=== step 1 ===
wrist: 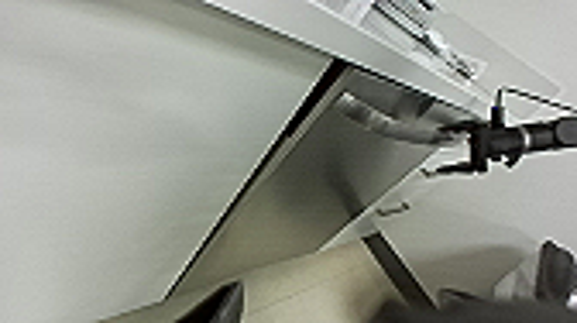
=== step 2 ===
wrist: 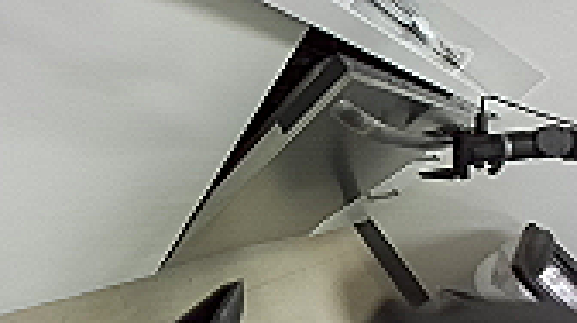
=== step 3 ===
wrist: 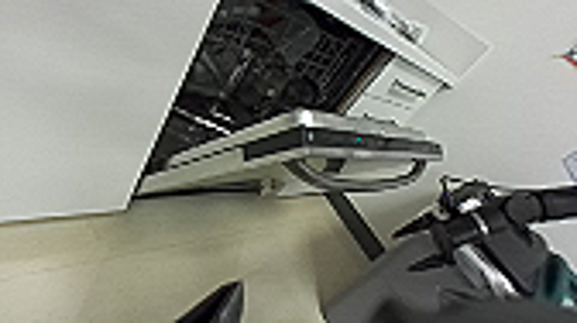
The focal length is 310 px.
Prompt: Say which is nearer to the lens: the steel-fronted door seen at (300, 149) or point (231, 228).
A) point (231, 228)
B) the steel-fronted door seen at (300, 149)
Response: B

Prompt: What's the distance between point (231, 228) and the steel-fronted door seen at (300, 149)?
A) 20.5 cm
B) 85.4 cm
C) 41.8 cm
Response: B

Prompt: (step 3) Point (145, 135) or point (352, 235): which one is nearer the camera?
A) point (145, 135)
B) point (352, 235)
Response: A

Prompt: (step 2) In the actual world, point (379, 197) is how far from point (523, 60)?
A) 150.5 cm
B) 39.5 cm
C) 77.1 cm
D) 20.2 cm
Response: C

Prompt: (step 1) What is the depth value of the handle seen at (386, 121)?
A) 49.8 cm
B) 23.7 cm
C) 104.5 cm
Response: A

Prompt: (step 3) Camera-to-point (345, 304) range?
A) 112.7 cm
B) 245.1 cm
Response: A

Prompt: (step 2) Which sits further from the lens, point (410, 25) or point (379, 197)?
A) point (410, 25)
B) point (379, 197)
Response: B

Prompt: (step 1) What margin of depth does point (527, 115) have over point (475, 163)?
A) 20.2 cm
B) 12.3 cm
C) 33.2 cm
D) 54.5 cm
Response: D

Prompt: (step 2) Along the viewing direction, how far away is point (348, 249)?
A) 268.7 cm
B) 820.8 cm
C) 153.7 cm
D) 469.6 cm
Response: C

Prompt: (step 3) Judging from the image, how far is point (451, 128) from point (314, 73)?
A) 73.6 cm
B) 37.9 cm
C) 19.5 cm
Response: A

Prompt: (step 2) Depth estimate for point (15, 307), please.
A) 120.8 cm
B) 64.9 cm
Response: B

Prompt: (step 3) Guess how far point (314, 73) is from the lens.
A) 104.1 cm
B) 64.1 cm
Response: A

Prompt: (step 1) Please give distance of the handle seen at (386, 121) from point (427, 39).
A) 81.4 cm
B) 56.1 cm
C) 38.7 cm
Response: A

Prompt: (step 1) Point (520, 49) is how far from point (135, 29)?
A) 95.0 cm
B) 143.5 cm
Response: B

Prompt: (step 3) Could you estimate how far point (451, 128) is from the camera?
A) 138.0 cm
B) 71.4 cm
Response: A

